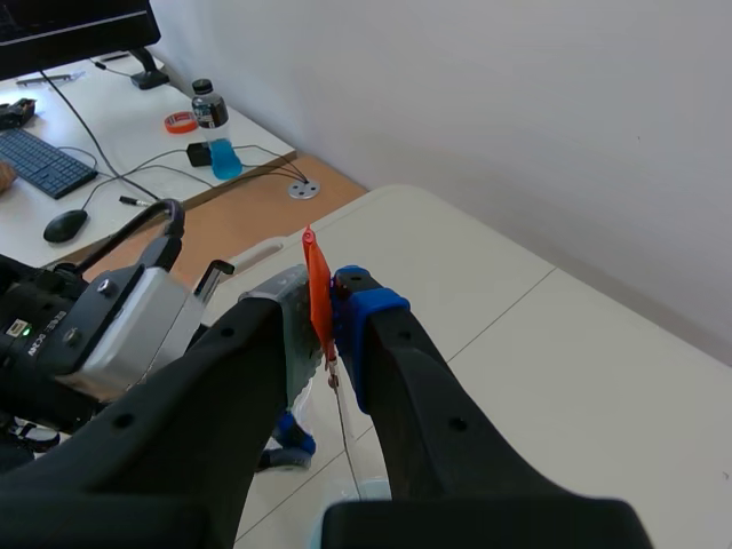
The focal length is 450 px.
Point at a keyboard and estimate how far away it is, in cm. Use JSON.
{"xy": [37, 160], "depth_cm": 111.4}
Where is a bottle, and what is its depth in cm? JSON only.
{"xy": [209, 105], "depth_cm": 93.6}
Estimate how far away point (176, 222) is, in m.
0.22
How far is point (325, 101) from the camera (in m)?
0.97
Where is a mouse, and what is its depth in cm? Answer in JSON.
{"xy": [64, 225], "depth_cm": 92.5}
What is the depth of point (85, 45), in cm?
115.2
